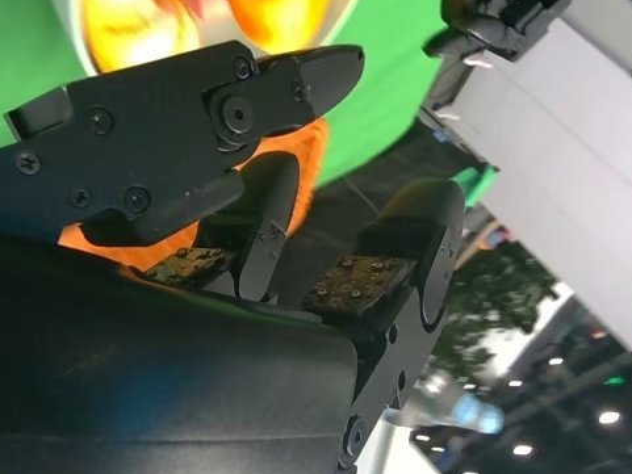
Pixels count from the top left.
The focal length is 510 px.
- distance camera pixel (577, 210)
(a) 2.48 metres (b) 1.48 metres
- (a) 2.48 metres
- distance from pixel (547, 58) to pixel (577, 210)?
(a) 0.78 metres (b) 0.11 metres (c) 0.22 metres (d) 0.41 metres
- (a) 0.78 metres
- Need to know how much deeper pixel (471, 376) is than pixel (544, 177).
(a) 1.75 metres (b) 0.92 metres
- (a) 1.75 metres
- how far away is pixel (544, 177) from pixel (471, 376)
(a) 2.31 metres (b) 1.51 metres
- (a) 2.31 metres
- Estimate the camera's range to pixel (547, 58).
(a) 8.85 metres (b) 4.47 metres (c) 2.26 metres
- (c) 2.26 metres
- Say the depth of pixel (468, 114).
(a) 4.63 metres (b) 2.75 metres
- (b) 2.75 metres
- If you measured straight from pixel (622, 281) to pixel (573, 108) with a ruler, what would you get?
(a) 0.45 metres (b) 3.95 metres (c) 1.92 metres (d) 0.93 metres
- (d) 0.93 metres
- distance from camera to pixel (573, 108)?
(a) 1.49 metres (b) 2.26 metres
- (b) 2.26 metres
